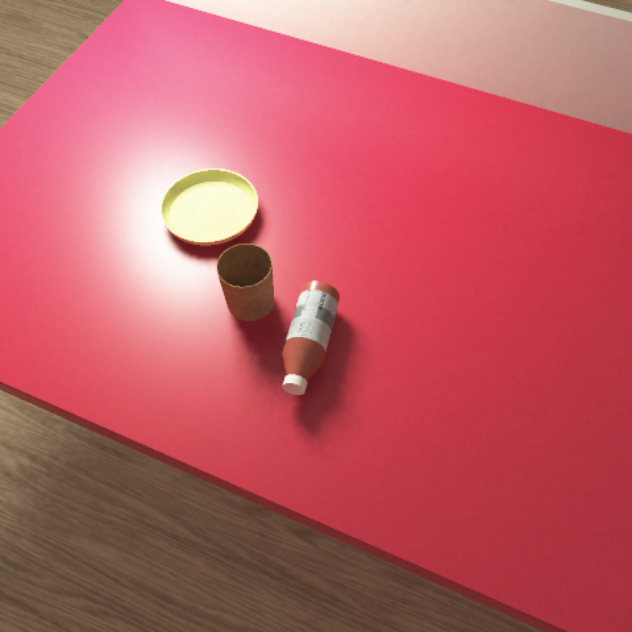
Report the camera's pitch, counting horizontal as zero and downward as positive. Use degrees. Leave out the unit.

56

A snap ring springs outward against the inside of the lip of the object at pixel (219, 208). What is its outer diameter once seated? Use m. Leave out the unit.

0.14

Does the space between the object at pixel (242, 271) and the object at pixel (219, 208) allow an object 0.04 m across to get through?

yes

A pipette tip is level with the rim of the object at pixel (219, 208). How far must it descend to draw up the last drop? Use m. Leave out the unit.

0.02

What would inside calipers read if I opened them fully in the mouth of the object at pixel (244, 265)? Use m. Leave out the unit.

0.07

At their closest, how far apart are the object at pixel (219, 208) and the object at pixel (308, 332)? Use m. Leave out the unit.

0.15

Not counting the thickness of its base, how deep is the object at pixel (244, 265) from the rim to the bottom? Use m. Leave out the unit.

0.08

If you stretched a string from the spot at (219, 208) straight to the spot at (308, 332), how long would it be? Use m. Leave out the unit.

0.30

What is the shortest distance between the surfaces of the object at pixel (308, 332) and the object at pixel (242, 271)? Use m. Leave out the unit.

0.04

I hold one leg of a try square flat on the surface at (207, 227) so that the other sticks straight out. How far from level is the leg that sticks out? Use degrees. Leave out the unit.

90

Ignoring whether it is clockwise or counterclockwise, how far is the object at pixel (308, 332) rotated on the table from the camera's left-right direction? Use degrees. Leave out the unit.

77

